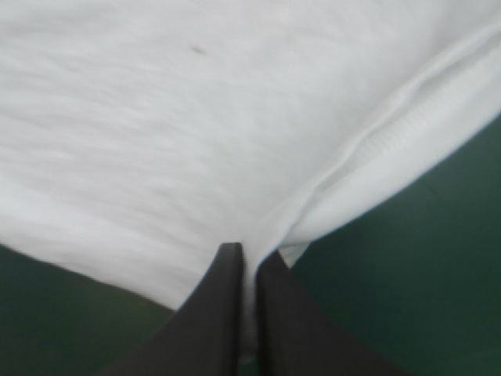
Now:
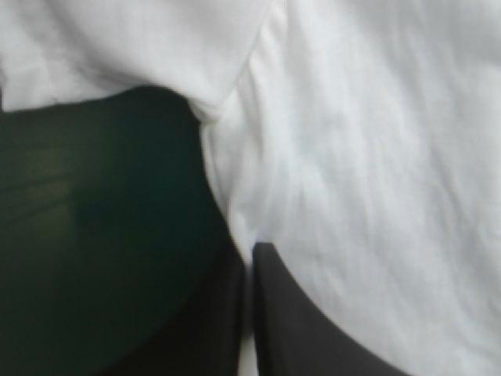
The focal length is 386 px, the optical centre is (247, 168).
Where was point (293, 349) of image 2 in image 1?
on the gripper
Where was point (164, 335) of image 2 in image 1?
on the gripper
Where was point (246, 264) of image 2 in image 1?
on the gripper
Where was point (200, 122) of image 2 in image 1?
out of view
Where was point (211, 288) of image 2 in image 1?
on the gripper
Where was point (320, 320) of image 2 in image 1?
on the gripper
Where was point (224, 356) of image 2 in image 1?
on the gripper
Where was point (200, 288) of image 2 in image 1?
on the gripper
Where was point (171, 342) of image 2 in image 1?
on the gripper
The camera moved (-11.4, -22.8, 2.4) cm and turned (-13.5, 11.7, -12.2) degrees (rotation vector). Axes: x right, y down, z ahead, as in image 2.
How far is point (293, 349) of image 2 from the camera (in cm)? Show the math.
Match in image 1: it moves with the camera, so can't triangulate
Estimated depth ~ 6.5 cm
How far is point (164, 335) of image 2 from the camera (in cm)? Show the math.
Match in image 1: it moves with the camera, so can't triangulate
Estimated depth ~ 7.0 cm
